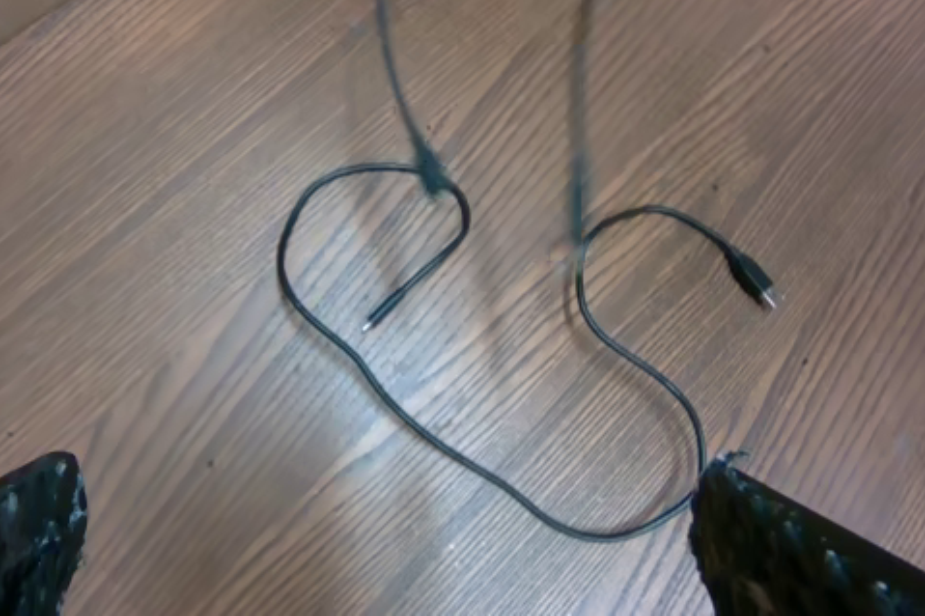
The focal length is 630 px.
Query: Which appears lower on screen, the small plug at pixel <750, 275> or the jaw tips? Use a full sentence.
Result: The jaw tips are lower in the image.
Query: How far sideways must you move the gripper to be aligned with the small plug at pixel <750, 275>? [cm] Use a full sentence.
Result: Seen from the wrist camera, the small plug at pixel <750, 275> is offset from the fingertips by 24.9 cm to the right.
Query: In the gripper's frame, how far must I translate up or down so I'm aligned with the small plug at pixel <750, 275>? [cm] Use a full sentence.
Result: The TCP, moving up or down in the gripper's frame to center on the small plug at pixel <750, 275>, needs to go 12.6 cm down.
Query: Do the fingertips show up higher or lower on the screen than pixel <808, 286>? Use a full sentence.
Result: The fingertips are lower in the photo.
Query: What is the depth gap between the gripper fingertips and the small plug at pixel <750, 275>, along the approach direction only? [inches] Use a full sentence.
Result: Projected onto the approach axis, the distance from the fingertips to the small plug at pixel <750, 275> comes to 12.8 in.
